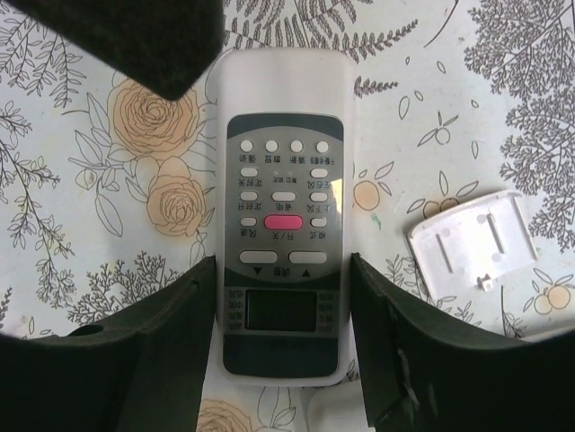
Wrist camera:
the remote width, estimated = 0.05 m.
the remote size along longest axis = 0.13 m.
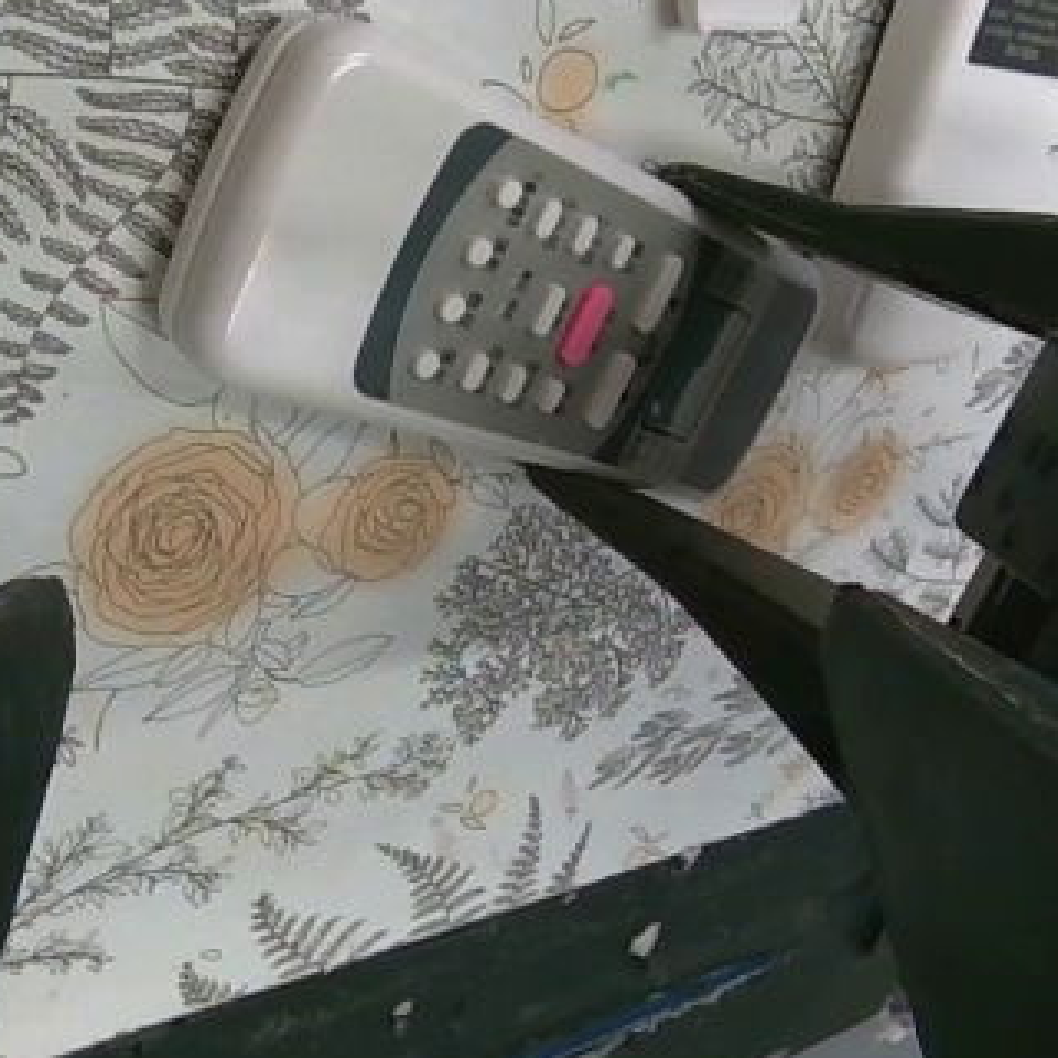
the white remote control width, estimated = 0.05 m.
